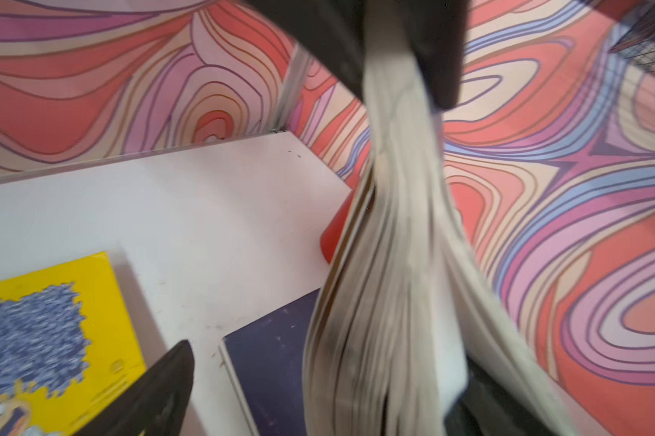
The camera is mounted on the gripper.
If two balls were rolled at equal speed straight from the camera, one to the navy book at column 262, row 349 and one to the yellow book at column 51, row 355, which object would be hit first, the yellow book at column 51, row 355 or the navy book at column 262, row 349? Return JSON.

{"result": "the yellow book"}

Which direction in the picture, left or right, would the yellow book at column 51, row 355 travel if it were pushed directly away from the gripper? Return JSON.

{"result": "left"}

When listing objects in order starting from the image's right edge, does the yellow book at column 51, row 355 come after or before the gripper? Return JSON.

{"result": "after"}

